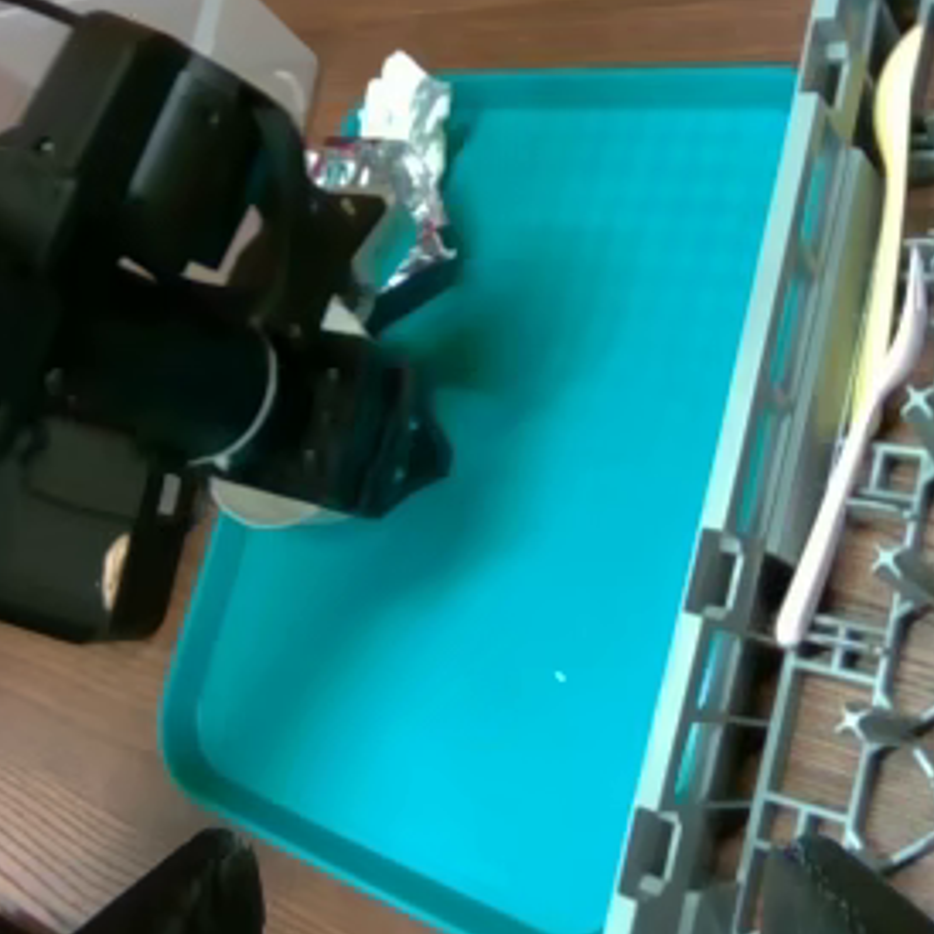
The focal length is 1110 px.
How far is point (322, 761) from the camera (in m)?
0.560
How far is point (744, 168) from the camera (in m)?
0.511
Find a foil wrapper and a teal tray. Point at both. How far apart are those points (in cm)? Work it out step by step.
Foil wrapper: at (386, 165), depth ≈ 56.3 cm
Teal tray: at (417, 676), depth ≈ 54.0 cm
Gap in the image plane ≈ 25.7 cm
Depth gap = 56.3 − 54.0 = 2.3 cm
Straight-line distance = √(gap in the image plane² + depth gap²) = √(25.7² + 2.3²) = 25.8 cm
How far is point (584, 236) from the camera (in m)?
0.548
